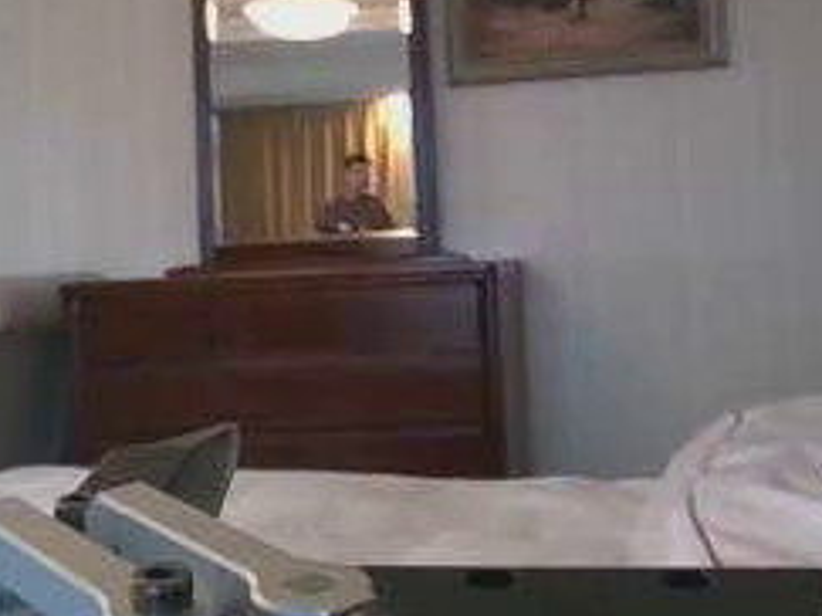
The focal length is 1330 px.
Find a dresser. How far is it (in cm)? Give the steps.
Location: (353, 360)
Opposite edges: (76, 367), (519, 367)
Apparent span = 519 − 76 = 443 px
Physical span ≈ 112.8 cm
Depth = focal length × physical span ÷ apparent span = 1330 × 112.8 ÷ 443 = 338.7 cm
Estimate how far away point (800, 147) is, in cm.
355.7
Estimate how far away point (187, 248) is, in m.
3.791
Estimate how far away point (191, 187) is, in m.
3.800
